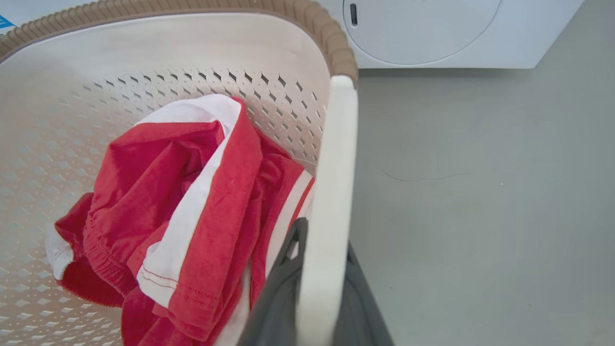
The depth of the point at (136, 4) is 12.9 centimetres.
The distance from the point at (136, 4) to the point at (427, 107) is 23.7 centimetres.
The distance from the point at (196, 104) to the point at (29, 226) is 18.3 centimetres.
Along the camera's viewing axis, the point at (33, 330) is 18.4 centimetres out.
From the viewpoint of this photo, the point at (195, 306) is 15.5 centimetres away.
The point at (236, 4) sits 11.9 centimetres from the camera.
